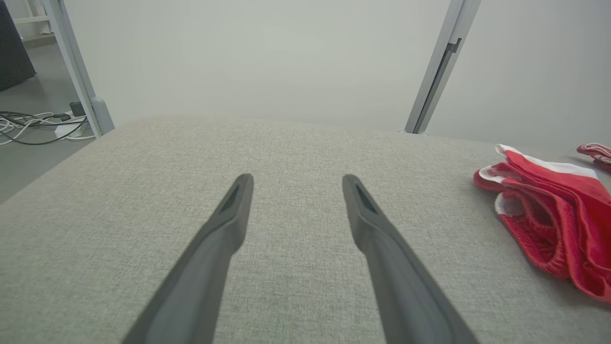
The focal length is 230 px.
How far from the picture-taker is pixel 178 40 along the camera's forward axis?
0.63 metres

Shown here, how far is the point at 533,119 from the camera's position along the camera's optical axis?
2.224 feet

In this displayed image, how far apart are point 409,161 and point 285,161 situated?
17.1 cm

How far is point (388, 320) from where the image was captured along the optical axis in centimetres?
6.2

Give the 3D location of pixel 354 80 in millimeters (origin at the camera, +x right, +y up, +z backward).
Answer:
(135, 228, -650)

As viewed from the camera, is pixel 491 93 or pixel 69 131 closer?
pixel 491 93

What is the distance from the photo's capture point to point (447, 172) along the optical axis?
1.011 feet

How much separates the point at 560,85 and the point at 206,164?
3.016 ft

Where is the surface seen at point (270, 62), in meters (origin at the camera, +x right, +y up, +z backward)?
(-0.096, 0.274, -0.643)

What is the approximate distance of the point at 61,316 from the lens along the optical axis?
5.60 inches

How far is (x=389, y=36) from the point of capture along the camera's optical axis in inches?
23.03

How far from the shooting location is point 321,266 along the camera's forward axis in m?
0.18

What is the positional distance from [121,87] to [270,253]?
2.747 ft

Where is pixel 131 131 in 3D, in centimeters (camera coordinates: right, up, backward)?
(-27.8, 5.0, -36.7)

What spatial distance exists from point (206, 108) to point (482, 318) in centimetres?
78.0

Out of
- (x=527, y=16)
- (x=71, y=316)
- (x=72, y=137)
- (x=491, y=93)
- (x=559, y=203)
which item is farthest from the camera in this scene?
(x=72, y=137)

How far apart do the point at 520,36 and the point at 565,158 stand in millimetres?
370

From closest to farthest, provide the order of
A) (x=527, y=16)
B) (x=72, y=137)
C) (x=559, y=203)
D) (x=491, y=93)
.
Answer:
(x=559, y=203) < (x=527, y=16) < (x=491, y=93) < (x=72, y=137)

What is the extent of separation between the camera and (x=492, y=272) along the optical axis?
189 mm

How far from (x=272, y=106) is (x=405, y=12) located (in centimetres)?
42.0

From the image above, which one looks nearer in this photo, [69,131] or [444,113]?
[444,113]

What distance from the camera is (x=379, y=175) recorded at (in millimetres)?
288

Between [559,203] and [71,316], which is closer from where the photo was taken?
[71,316]
